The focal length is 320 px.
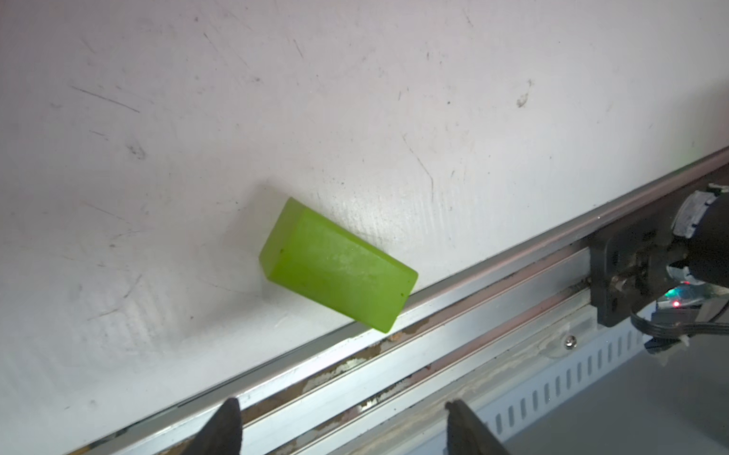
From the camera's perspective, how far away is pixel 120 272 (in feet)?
0.389

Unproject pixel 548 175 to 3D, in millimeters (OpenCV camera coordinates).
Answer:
(109, -29, 202)

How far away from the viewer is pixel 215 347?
14.0 centimetres

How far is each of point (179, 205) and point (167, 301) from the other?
0.039 metres

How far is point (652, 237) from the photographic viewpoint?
24.0cm

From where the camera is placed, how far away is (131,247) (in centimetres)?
11.9

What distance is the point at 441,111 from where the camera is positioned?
0.537 ft

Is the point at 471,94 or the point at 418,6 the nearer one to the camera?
the point at 418,6

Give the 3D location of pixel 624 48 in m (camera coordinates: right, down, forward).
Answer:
(0.153, -0.100, 0.206)

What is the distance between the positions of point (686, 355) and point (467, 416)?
35.1 centimetres

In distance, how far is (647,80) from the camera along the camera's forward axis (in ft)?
0.724

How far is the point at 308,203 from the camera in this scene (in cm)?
14.5

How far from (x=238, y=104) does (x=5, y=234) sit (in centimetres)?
9.3

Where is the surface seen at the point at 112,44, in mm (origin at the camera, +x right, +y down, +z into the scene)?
(-87, -59, 105)

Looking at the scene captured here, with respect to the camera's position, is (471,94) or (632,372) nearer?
(471,94)

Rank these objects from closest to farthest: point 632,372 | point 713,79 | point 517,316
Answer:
point 517,316
point 713,79
point 632,372

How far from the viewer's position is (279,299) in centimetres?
14.8

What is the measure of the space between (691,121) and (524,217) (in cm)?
15.8

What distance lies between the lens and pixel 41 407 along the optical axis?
0.116 m

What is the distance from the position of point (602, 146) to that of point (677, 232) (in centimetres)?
9.1

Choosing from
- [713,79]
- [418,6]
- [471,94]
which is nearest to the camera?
[418,6]

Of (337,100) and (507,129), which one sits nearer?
(337,100)

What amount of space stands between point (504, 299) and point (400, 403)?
0.088m
